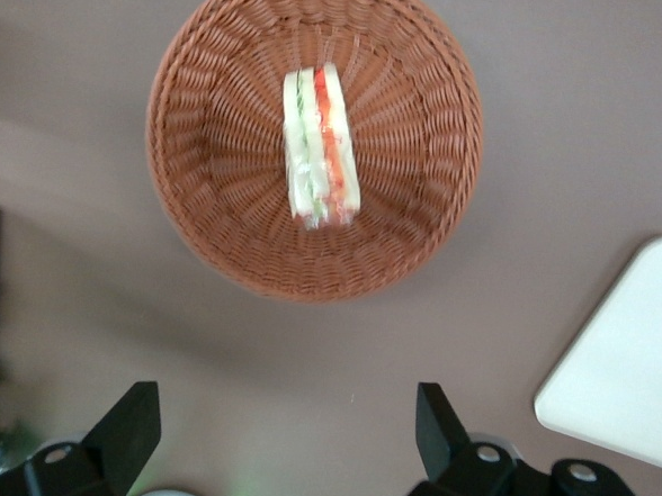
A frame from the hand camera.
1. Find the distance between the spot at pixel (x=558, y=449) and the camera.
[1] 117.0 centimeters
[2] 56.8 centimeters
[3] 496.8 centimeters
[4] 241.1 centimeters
[2]
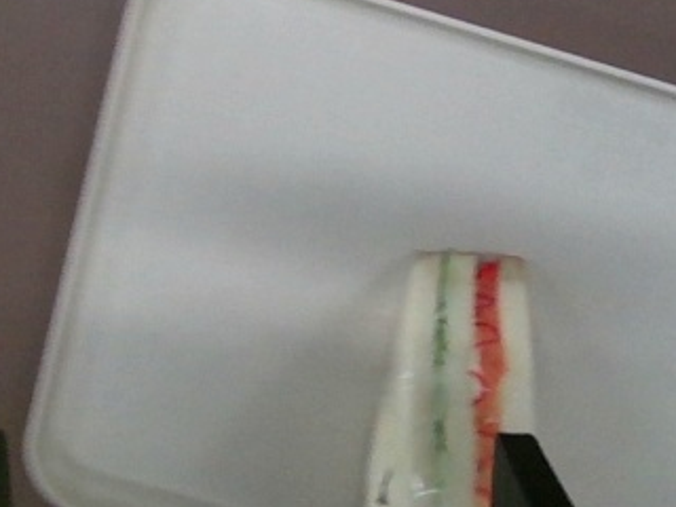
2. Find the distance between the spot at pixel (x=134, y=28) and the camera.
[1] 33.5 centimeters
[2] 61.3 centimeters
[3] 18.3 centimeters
[1]
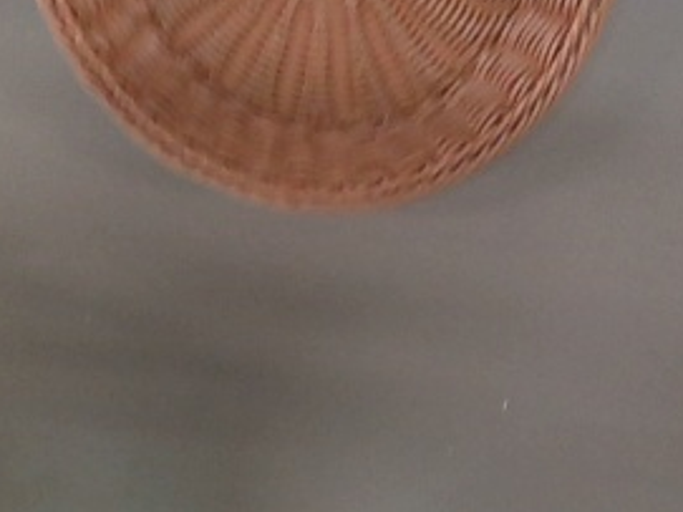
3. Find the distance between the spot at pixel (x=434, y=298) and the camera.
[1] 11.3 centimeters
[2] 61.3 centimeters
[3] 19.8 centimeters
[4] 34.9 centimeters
[2]
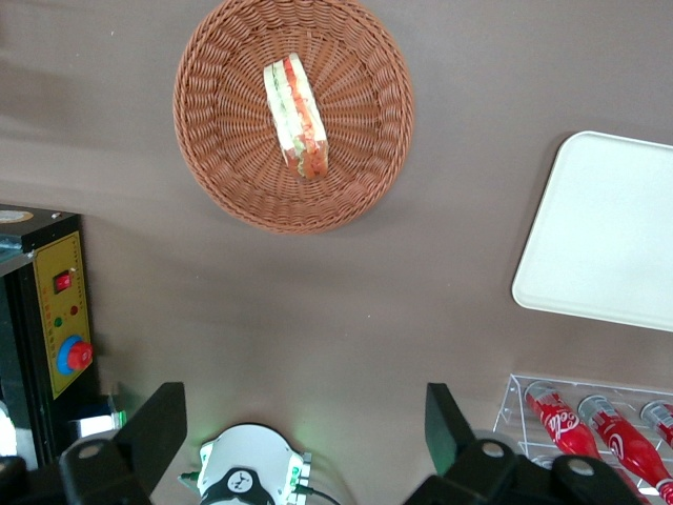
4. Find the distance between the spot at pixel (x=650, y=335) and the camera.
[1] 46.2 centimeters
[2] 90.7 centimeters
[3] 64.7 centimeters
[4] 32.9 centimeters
[3]
